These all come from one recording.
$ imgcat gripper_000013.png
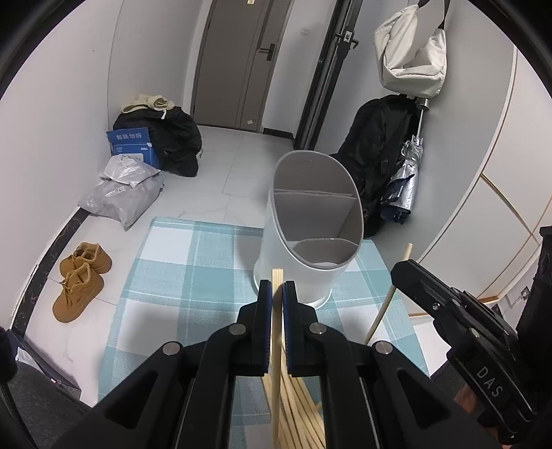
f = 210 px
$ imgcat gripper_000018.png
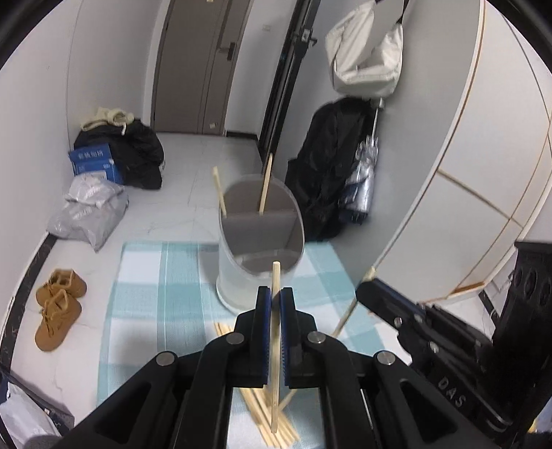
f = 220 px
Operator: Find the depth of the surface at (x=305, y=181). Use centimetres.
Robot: Depth: 57.5 cm.
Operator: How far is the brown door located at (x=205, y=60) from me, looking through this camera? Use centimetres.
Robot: It's 176.4 cm away.
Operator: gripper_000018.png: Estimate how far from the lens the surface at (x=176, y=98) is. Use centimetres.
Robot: Maybe 195.7 cm.
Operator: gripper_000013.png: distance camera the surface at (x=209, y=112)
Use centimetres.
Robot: It's about 207.2 cm away.
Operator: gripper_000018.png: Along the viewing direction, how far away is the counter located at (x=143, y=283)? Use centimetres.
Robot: Roughly 31.3 cm from the viewpoint.
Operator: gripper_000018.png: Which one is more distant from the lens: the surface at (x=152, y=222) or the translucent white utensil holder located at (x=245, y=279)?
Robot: The surface at (x=152, y=222) is farther.
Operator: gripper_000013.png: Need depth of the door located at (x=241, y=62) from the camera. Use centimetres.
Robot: About 168.7 cm.
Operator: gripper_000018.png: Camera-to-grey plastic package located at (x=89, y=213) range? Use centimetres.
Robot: It's 77.7 cm away.
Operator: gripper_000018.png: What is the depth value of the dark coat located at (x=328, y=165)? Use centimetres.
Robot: Estimated at 53.3 cm.
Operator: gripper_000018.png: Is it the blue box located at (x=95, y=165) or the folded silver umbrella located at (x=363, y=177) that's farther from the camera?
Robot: It's the blue box.
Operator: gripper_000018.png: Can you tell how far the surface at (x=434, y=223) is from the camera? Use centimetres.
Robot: Roughly 47.1 cm.
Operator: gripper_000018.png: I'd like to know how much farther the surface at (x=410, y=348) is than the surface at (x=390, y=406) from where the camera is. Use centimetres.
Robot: Roughly 4.8 cm farther from the camera.
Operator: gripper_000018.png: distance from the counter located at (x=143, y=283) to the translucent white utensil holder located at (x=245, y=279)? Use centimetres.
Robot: I'd say 19.3 cm.
